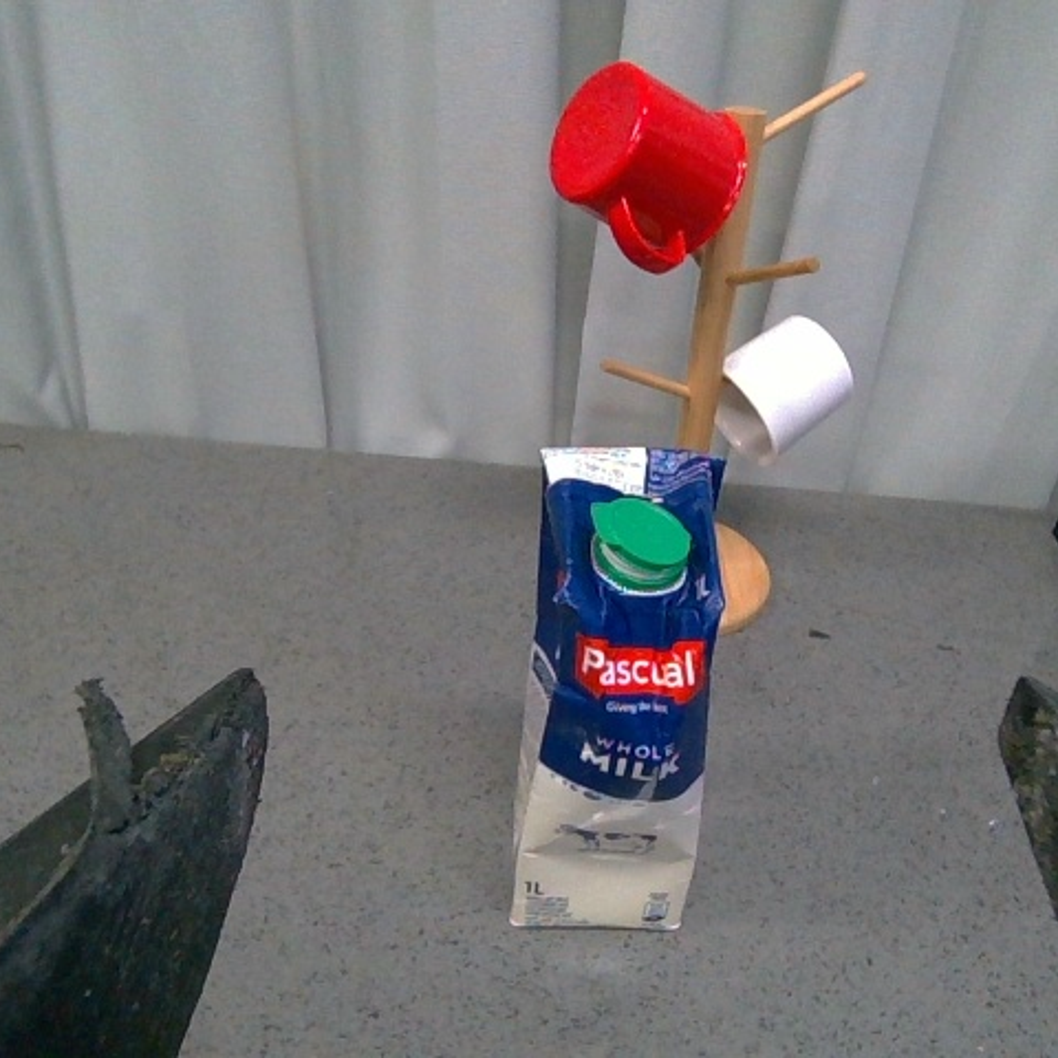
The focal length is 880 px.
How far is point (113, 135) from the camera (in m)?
0.60
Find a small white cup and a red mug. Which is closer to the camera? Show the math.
Small white cup: pixel (783, 380), depth ≈ 51.0 cm
Red mug: pixel (646, 159), depth ≈ 39.3 cm
Comparison: 39.3 < 51.0
Closer to the camera: red mug
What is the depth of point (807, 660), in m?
0.54
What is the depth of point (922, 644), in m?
0.56
